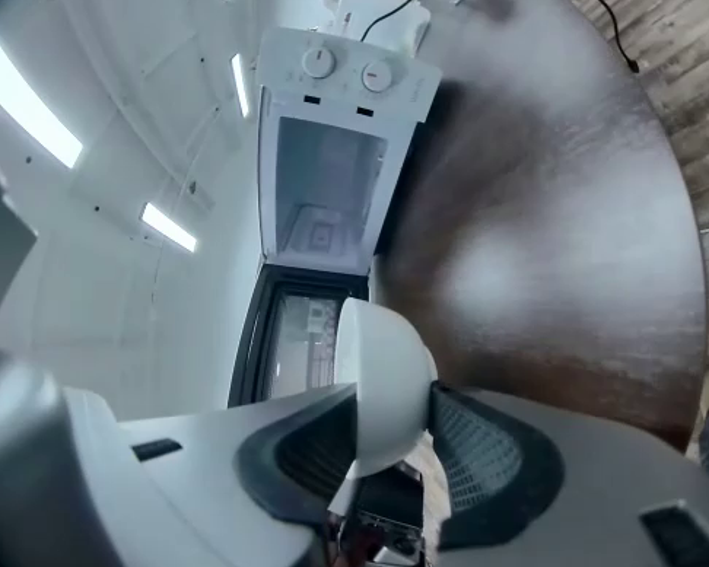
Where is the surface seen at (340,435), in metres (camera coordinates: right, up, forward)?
(-0.008, -0.064, 0.085)

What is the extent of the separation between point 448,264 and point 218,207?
4.544 meters

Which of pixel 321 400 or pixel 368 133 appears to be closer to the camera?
pixel 321 400

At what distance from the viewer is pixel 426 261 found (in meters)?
0.240

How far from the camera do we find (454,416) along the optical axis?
0.080 m

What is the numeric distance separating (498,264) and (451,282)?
6.0 centimetres

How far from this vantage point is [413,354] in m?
0.105

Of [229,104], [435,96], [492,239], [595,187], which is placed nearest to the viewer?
[595,187]

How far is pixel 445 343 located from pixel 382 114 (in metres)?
0.315

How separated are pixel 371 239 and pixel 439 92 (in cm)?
28.8

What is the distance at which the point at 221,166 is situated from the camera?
373.7 centimetres

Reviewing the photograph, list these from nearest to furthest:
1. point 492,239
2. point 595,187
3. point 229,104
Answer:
point 595,187 < point 492,239 < point 229,104

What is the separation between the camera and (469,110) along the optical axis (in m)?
0.165

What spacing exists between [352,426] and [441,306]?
0.466 ft

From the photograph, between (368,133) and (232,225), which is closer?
(368,133)

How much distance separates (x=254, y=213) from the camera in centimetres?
382.6

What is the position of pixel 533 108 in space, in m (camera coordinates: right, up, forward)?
(0.112, 0.117, 0.090)

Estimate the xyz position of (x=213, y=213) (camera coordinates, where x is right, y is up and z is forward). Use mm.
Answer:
(-2545, 1201, 3648)

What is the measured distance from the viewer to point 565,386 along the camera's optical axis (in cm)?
6.9

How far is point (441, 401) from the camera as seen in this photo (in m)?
0.092

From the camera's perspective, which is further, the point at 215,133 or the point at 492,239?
the point at 215,133

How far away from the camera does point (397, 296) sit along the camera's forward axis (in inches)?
12.95

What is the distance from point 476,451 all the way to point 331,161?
0.639m
